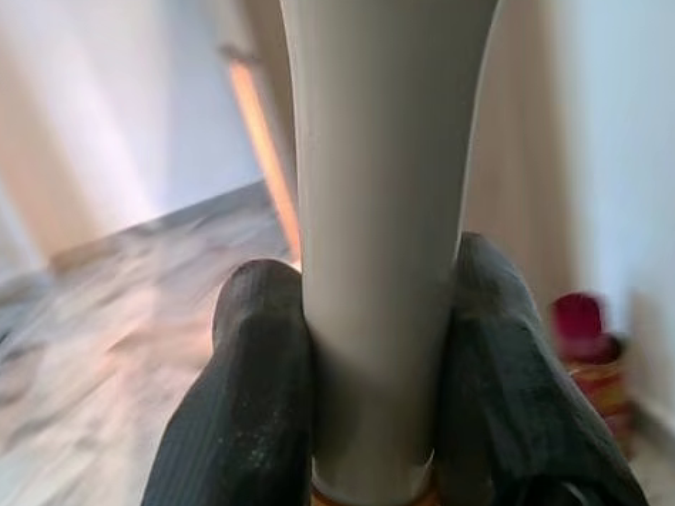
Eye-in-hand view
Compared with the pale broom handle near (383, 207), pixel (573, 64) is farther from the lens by 78 centimeters.
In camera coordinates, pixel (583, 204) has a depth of 94 centimeters.
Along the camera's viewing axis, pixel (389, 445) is 8 centimeters out.
